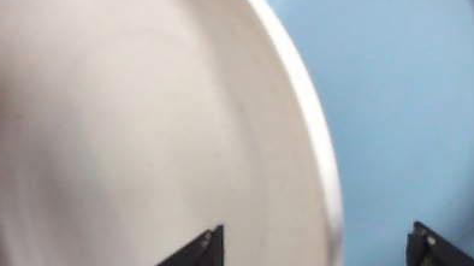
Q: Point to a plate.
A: (129, 108)
